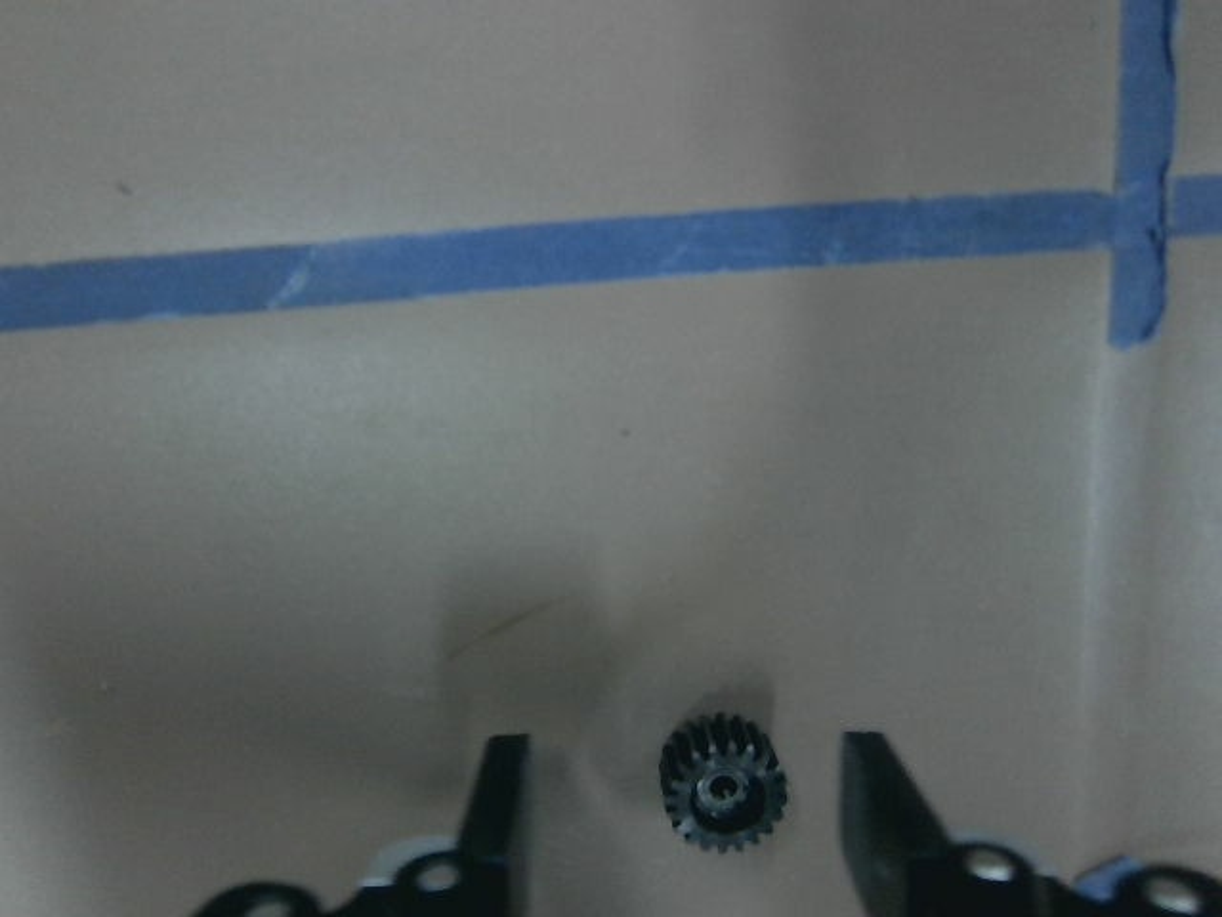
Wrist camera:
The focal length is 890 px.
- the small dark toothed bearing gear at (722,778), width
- 0.8 in
